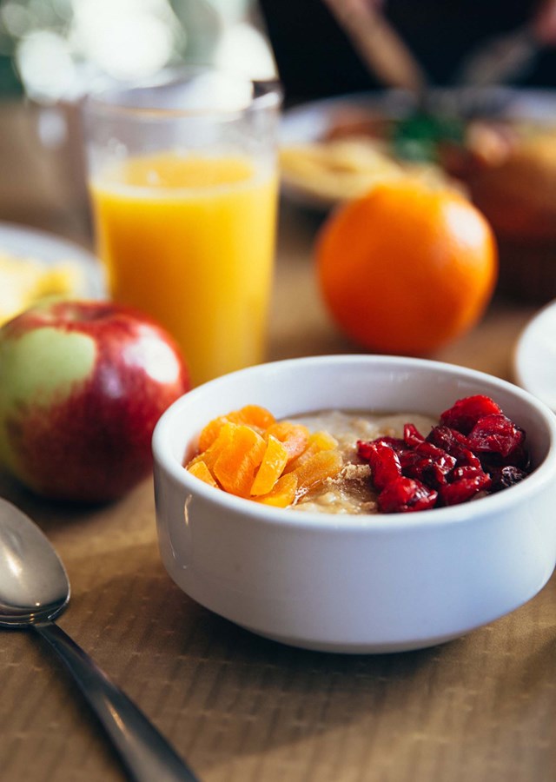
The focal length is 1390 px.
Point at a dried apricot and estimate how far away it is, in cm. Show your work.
Location: (238, 458)
Edge pixels: (234, 493), (241, 424)
Apparent span = √((241 - 234)² + (493 - 424)²) = 69 px
Actual span ≈ 2.1 cm
Depth = focal length · actual span / apparent span = 1390 · 2.1 / 69 = 42.3 cm
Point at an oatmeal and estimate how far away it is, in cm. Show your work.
Location: (361, 457)
Edge pixels: (184, 465), (528, 454)
Apparent span = √((528 - 184)² + (465 - 454)²) = 344 px
Actual span ≈ 10.4 cm
Depth = focal length · actual span / apparent span = 1390 · 10.4 / 344 = 42.0 cm
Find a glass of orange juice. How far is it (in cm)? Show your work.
Location: (190, 209)
Edge pixels: (169, 79), (216, 376)
Apparent span = √((216 - 169)² + (376 - 79)²) = 301 px
Actual span ≈ 13.0 cm
Depth = focal length · actual span / apparent span = 1390 · 13.0 / 301 = 60.0 cm
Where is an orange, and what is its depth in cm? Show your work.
Location: (407, 267)
Edge pixels: (320, 282), (495, 251)
Apparent span = √((495 - 320)² + (282 - 251)²) = 178 px
Actual span ≈ 7.8 cm
Depth = focal length · actual span / apparent span = 1390 · 7.8 / 178 = 60.9 cm
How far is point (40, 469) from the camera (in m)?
0.490
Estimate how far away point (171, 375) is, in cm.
50.7
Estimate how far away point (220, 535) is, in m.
0.391
